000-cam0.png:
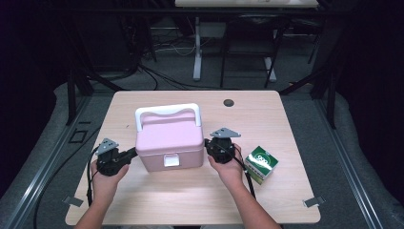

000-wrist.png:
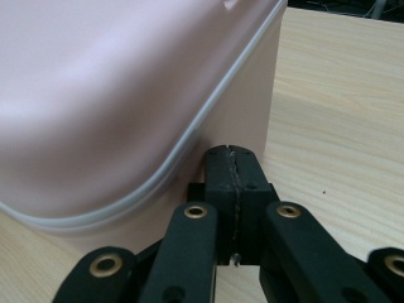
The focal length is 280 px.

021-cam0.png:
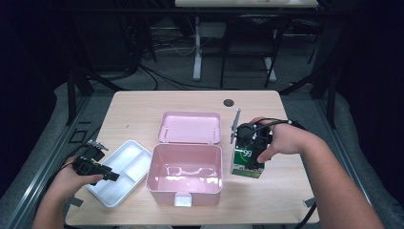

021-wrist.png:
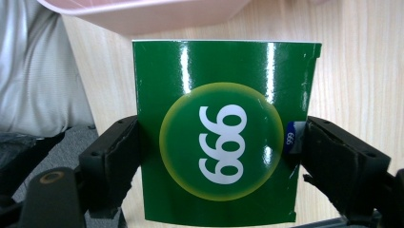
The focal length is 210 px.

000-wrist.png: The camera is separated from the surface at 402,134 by 23 centimeters.
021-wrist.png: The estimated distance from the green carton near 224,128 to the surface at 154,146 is 3 centimeters.
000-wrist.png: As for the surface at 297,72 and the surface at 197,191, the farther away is the surface at 297,72.
